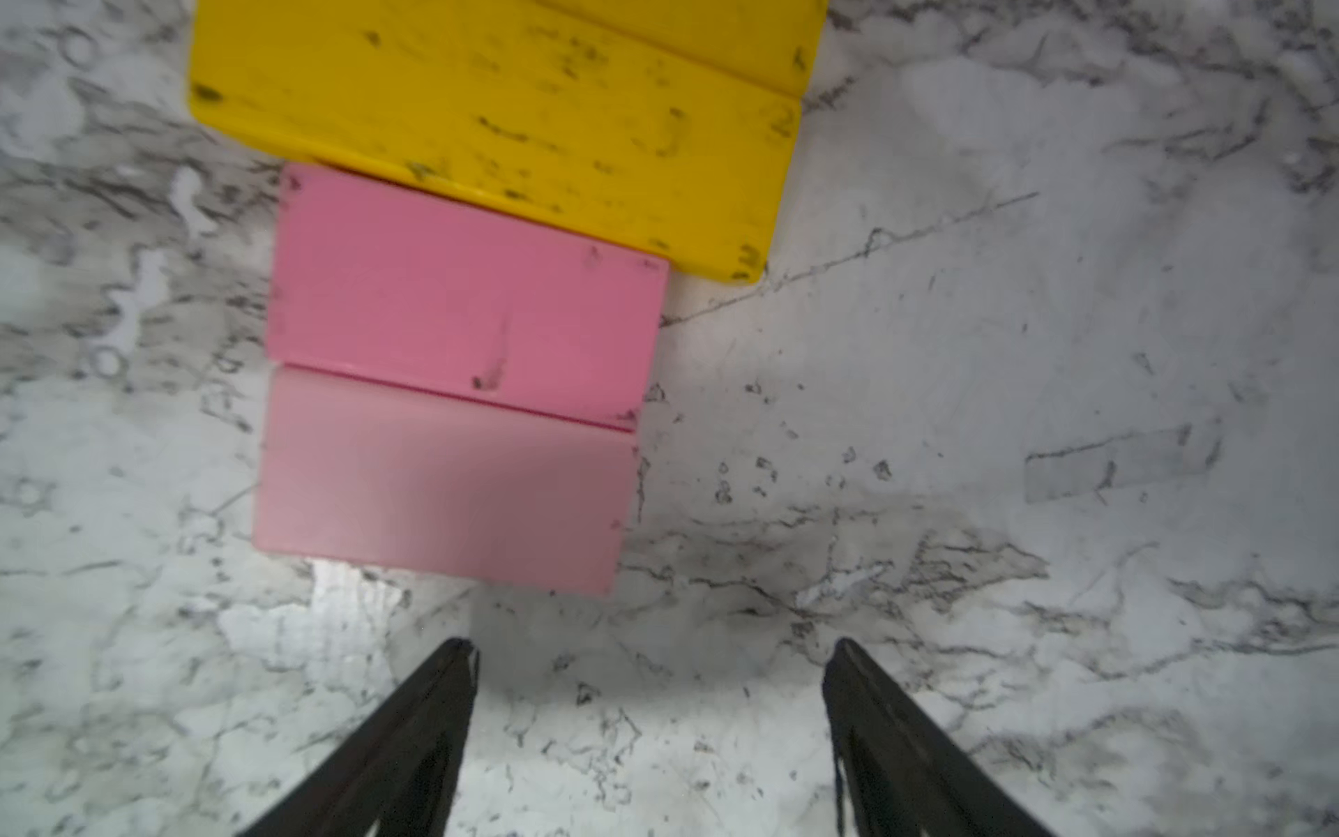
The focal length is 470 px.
Need the paler pink bar's length. (Unit: centimetres) Reply in plain English. Answer: Probably 6.0 centimeters.
Check whether the width of the paler pink bar is under 4 centimeters. Answer: yes
